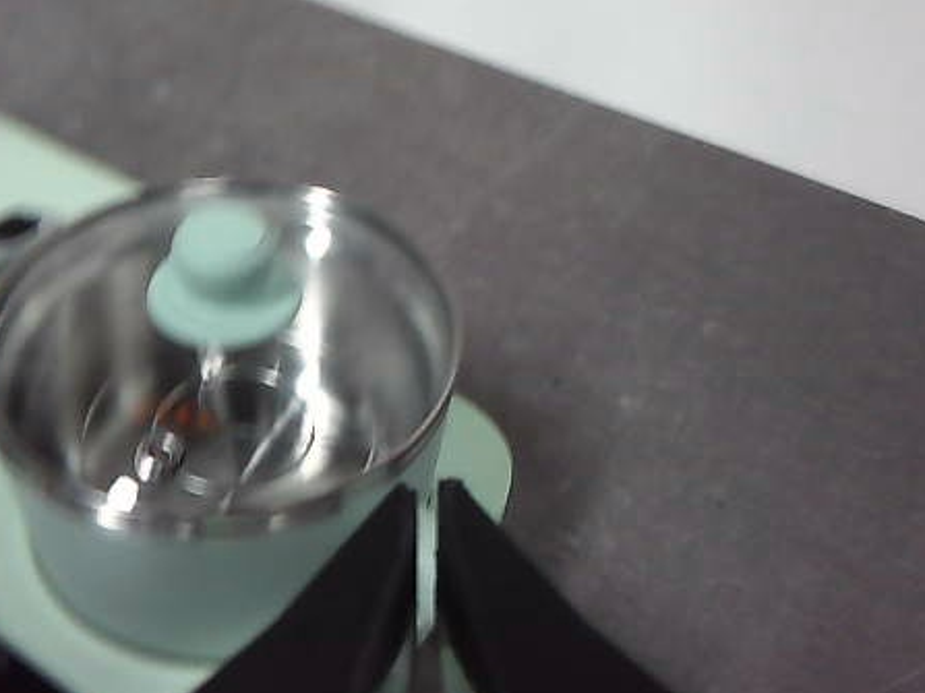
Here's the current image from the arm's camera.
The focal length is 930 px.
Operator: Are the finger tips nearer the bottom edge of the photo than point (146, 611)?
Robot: No.
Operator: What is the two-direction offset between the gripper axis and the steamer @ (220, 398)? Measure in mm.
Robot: Go 76 mm left and 93 mm down.
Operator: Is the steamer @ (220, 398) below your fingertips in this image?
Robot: No.
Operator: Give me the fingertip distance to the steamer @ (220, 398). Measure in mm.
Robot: Close to 241 mm.
